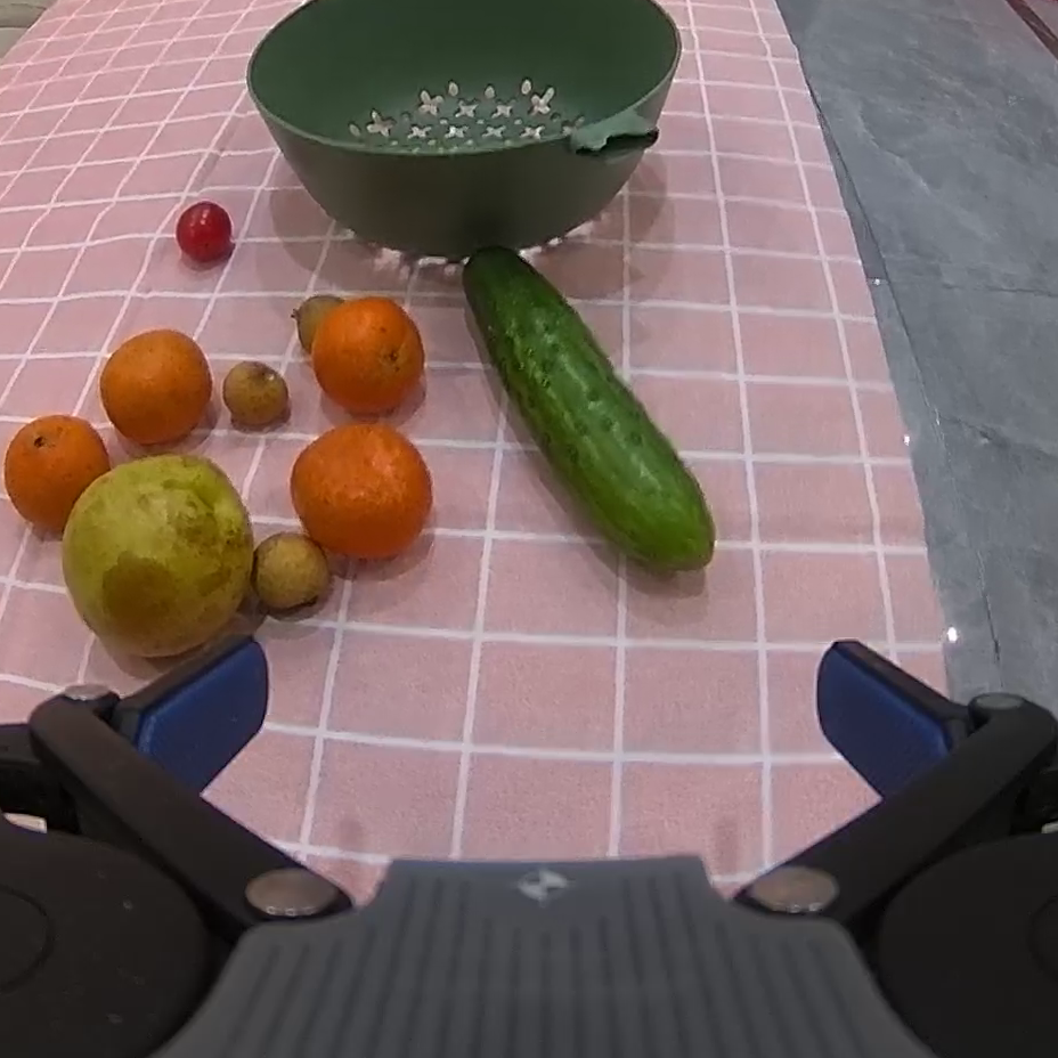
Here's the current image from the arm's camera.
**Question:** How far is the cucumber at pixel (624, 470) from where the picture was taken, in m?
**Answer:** 0.271 m

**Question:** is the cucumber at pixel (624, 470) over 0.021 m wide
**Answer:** yes

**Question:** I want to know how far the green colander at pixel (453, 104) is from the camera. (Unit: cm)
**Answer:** 44.7 cm

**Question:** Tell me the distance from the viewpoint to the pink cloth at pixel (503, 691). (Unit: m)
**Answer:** 0.263 m

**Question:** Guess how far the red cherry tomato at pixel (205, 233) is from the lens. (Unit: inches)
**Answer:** 14.6 in

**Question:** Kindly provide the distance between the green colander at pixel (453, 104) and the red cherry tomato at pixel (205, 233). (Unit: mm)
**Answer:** 160 mm

